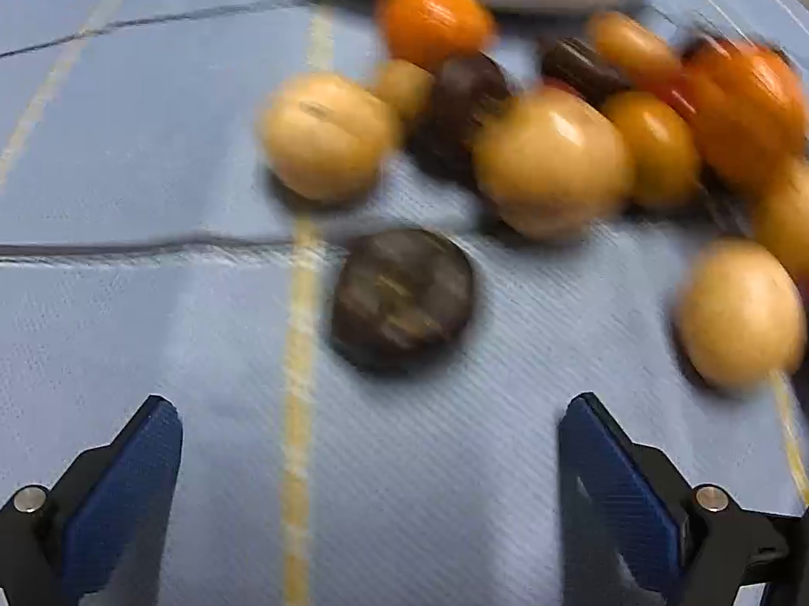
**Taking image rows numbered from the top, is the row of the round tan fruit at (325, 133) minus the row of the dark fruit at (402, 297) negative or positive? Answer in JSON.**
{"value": "negative"}

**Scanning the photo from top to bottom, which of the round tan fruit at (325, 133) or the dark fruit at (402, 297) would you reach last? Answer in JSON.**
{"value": "the dark fruit"}

